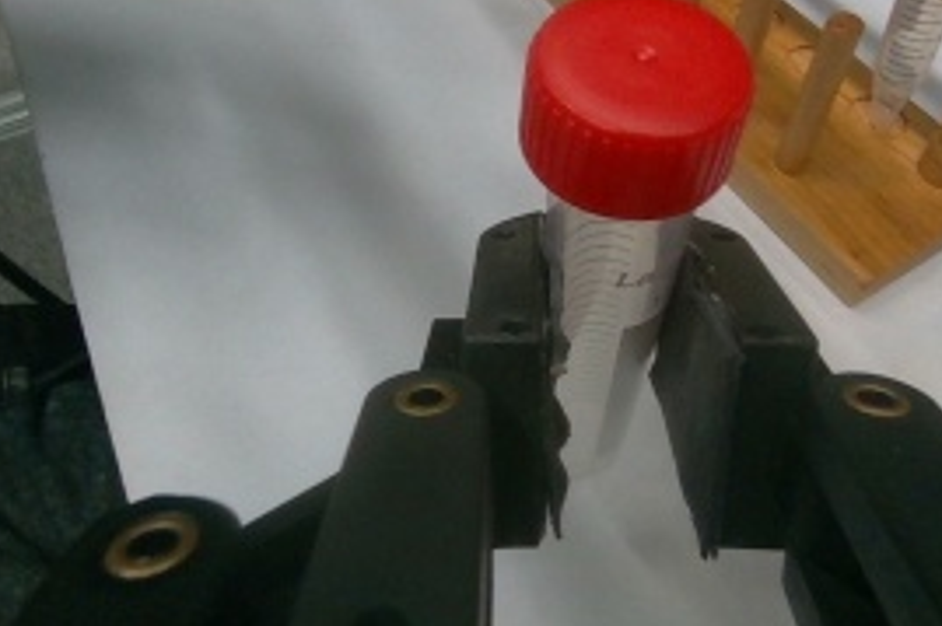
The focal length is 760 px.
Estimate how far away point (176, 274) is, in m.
0.237
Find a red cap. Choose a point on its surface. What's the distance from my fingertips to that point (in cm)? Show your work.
Where the fingertips would meet: pixel (591, 285), depth ≈ 11.2 cm
Red cap: pixel (639, 92), depth ≈ 6.7 cm
Ahead = object depth - fingertip depth = 6.7 - 11.2 = -4.5 cm
Right of the fingertips ≈ 0.1 cm
Down from the fingertips ≈ -2.0 cm
Distance = √(ahead² + right² + down²) = √((-4.5)² + 0.1² + (-2.0)²) = 4.9 cm
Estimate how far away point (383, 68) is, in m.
0.290
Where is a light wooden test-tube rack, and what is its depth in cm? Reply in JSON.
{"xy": [870, 197], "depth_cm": 23.4}
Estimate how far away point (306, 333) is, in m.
0.224
